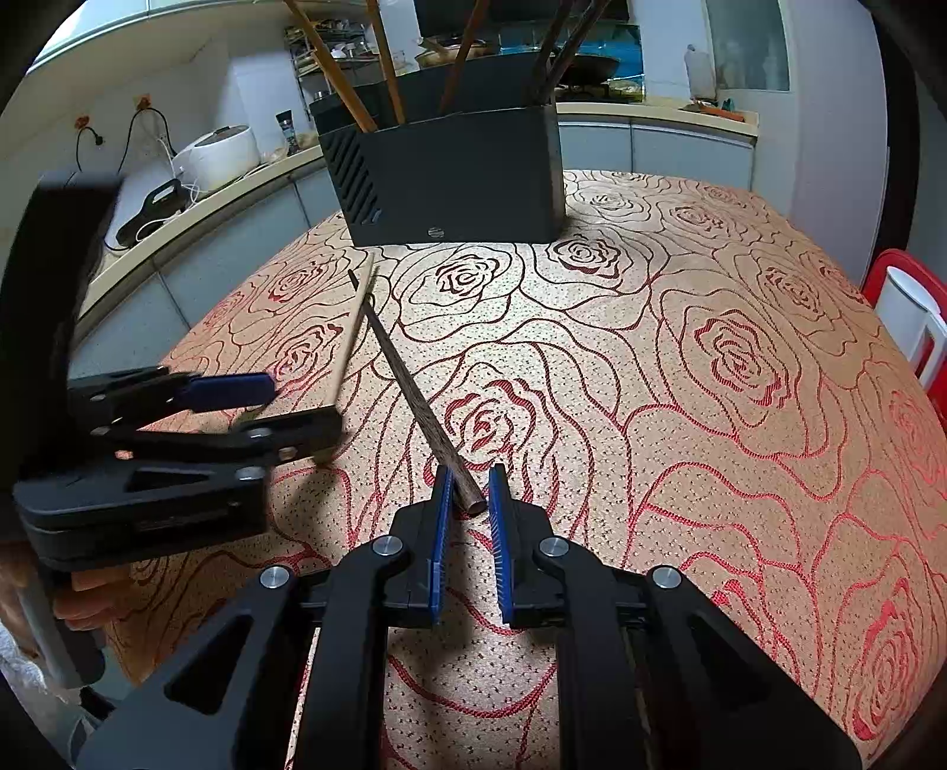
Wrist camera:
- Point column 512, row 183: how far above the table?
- 5.2 centimetres.
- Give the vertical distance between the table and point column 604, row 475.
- 0.0 centimetres.
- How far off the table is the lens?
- 11.9 centimetres.
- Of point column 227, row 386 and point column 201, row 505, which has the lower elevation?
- Point column 227, row 386.
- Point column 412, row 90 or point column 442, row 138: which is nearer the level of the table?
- Point column 442, row 138.
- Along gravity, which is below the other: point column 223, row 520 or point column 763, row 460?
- Point column 763, row 460.
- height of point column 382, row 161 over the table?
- 8.4 centimetres.
